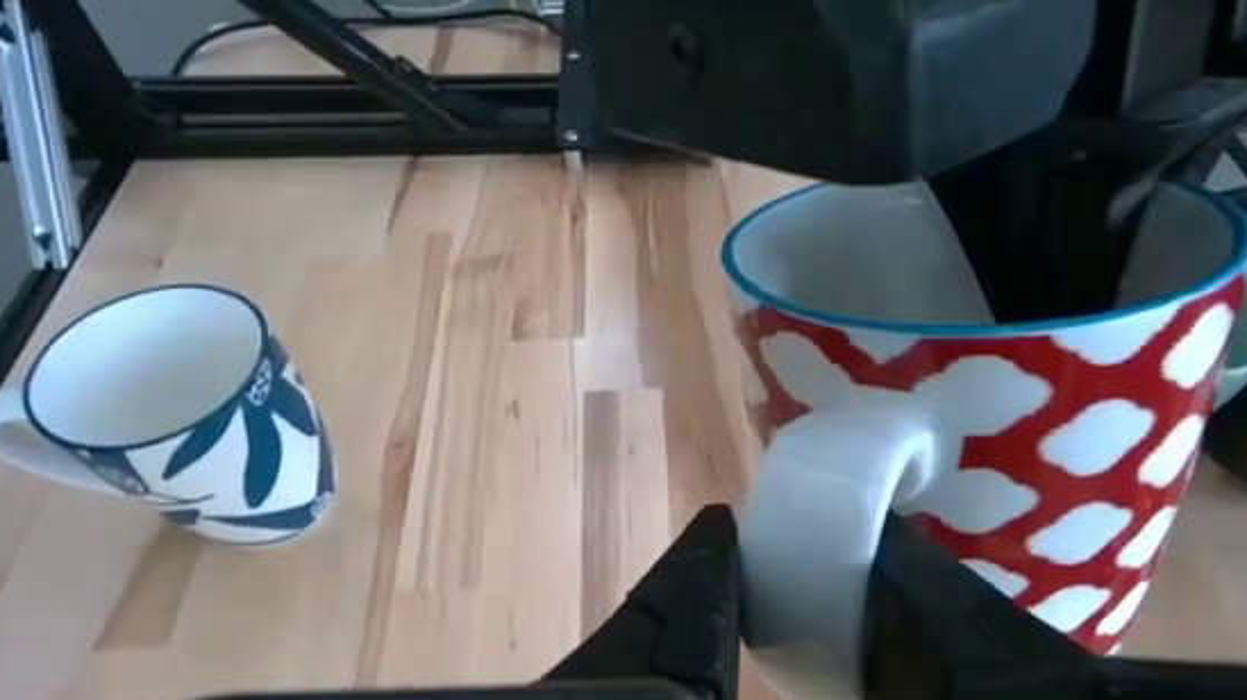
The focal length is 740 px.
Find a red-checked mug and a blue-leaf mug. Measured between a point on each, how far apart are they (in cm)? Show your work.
Red-checked mug: at (1009, 430), depth ≈ 10.9 cm
Blue-leaf mug: at (162, 412), depth ≈ 28.0 cm
Gap across the image ≈ 25.6 cm
Depth gap = 28.0 - 10.9 = 17.1 cm
Straight-line distance = sqrt(gap across the image^2 + depth gap^2) = sqrt(25.6^2 + 17.1^2) = 30.8 cm
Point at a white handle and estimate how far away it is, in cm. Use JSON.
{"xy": [852, 457], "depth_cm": 9.2}
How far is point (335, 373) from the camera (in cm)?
41.5
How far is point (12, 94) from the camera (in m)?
0.425
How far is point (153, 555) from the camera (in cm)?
34.7
